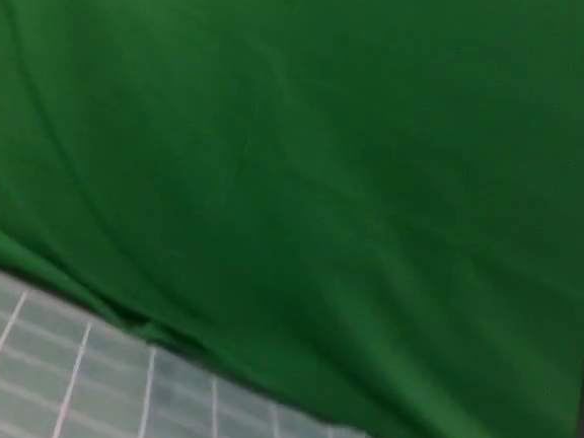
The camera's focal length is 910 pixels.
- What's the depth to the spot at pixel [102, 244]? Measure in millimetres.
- Looks like 650 mm.
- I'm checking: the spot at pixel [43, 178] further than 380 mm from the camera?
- Yes.
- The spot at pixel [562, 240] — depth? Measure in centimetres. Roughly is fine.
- 68 cm or so.
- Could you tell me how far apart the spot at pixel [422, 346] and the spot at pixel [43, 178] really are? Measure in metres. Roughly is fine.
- Roughly 0.30 m.
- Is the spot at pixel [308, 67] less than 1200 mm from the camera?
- Yes.
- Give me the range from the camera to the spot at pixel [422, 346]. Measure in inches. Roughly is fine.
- Its depth is about 27 in.
